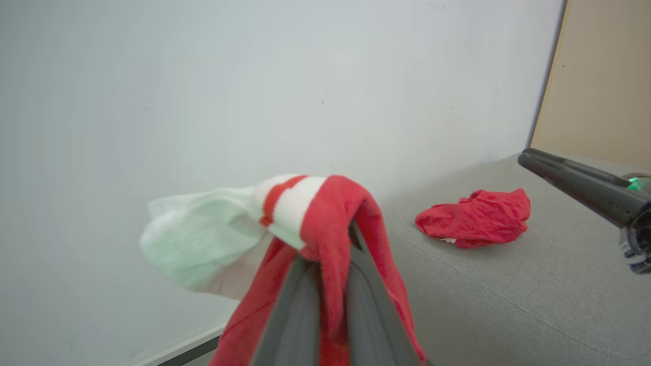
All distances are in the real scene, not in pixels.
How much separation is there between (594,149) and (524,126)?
0.39 meters

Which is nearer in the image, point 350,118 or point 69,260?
point 69,260

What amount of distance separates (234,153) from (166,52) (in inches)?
8.33

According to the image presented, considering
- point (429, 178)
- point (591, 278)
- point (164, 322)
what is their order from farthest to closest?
point (429, 178) > point (164, 322) > point (591, 278)

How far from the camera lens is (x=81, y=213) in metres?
0.41

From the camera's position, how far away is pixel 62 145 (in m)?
0.37

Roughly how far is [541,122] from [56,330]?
6.084ft

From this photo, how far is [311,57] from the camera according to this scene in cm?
55.9

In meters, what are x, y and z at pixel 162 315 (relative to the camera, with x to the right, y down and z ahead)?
(-0.371, 0.276, 0.550)

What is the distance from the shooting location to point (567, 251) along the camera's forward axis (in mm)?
429

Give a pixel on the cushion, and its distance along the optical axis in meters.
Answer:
(476, 218), 0.449 meters

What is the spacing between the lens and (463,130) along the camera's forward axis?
1004 mm

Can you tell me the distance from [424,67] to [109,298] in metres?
1.00

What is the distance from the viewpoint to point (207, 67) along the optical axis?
45.3 cm

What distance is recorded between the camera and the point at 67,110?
0.36m

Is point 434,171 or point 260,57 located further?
point 434,171

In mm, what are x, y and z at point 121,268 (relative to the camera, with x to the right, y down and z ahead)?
(-402, 146, 473)

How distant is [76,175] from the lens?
393 mm
